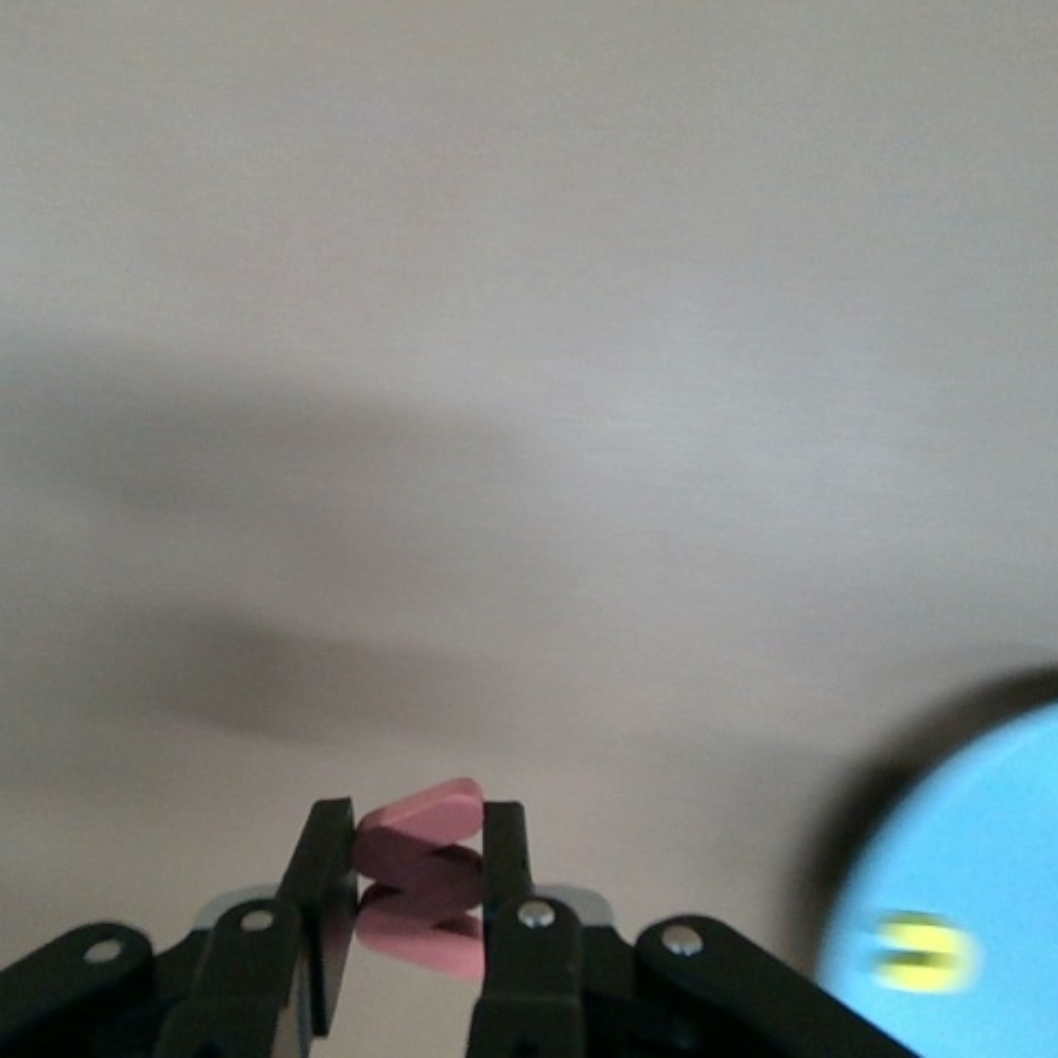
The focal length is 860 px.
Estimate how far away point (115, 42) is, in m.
0.246
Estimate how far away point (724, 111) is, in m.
0.252
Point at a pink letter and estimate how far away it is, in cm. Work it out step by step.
Position in the image: (419, 851)
Edges: (417, 794), (417, 964)
Size in pixels = 964 − 794 = 170 px
True size ≈ 3.1 cm
Depth = focal length × true size / size in pixels = 860 × 3.1 / 170 = 15.7 cm
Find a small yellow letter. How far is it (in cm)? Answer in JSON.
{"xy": [918, 953], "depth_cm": 27.4}
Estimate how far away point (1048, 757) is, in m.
0.269
